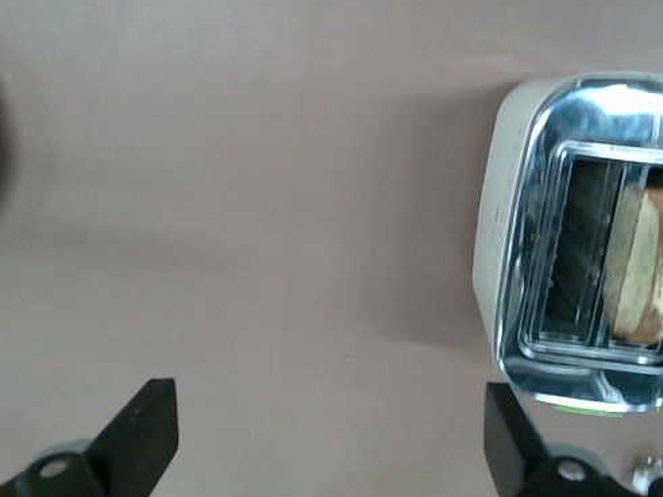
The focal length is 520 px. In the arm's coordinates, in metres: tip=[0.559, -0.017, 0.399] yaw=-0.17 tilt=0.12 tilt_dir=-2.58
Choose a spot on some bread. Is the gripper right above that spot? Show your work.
Bread: at (651, 234)
Going straight down, the gripper lands at: (391, 185)
Gap right in the picture ≈ 0.177 m
Gap up in the picture ≈ 0.002 m
Picture right, in the arm's axes = (cos(yaw), sin(yaw)) = (cos(-0.17), sin(-0.17)) = (0.986, -0.169)
Picture up, in the arm's axes = (-sin(yaw), cos(yaw)) = (0.169, 0.986)
Move = gap right · picture right + gap up · picture up = 0.177 · (0.986, -0.169) + 0.002 · (0.169, 0.986) = (0.175, -0.028) m
Goal = tip + move = (0.559, -0.017) + (0.175, -0.028) = (0.734, -0.045) m
Length of the move = √(0.175² + (-0.028)²) = 0.177 m
Lined up (within 0.02 m)? 0.177 ≥ 0.02, so no
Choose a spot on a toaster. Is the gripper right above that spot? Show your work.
Toaster: at (578, 141)
Going straight down, the gripper lands at: (391, 185)
Gap right in the picture ≈ 0.136 m
Gap up in the picture ≈ 0.060 m
Picture right, in the arm's axes = (cos(yaw), sin(yaw)) = (cos(-0.17), sin(-0.17)) = (0.986, -0.169)
Picture up, in the arm's axes = (-sin(yaw), cos(yaw)) = (0.169, 0.986)
Move = gap right · picture right + gap up · picture up = 0.136 · (0.986, -0.169) + 0.060 · (0.169, 0.986) = (0.144, 0.036) m
Goal = tip + move = (0.559, -0.017) + (0.144, 0.036) = (0.703, 0.019) m
Length of the move = √(0.144² + 0.036²) = 0.148 m
Lined up (within 0.02 m)? 0.148 ≥ 0.02, so no
